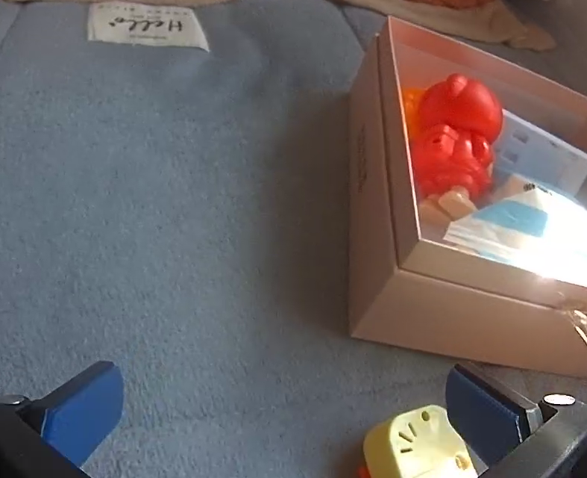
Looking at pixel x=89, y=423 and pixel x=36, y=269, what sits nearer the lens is pixel x=89, y=423.
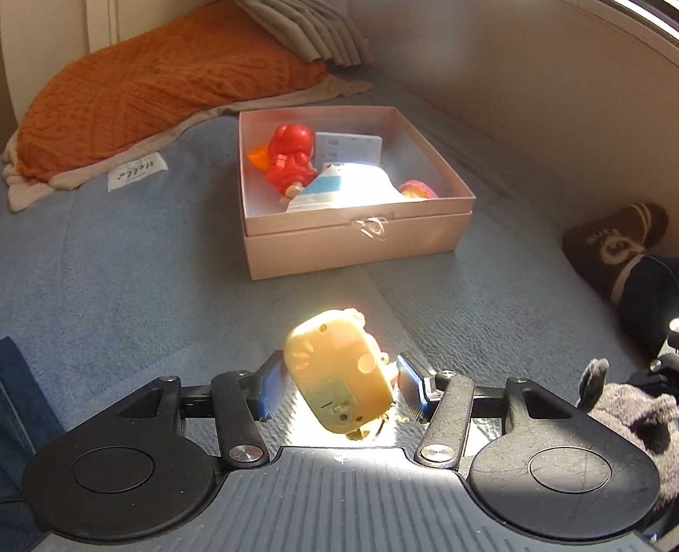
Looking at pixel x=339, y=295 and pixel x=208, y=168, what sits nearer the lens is pixel x=339, y=295.
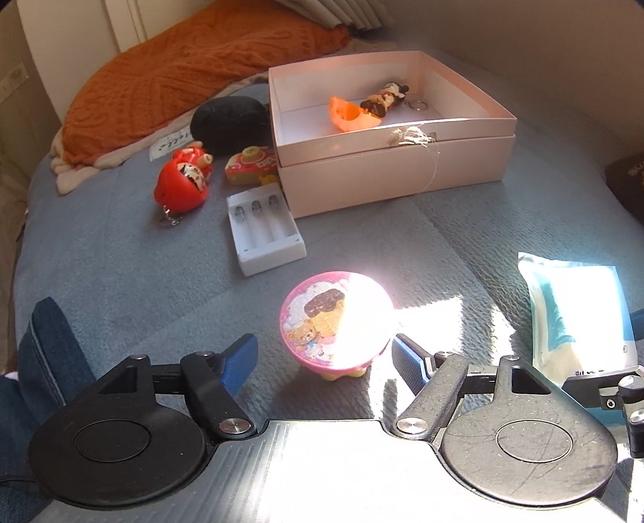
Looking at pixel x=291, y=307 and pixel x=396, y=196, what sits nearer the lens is pixel x=291, y=307.
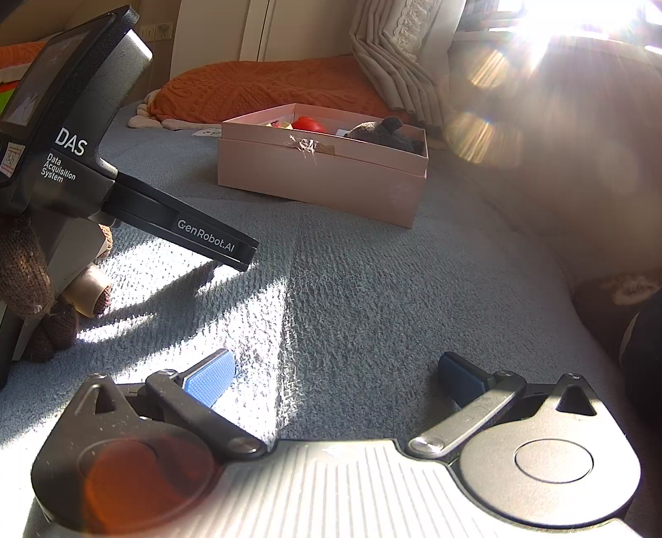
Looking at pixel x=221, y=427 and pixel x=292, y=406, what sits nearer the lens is pixel x=221, y=427.
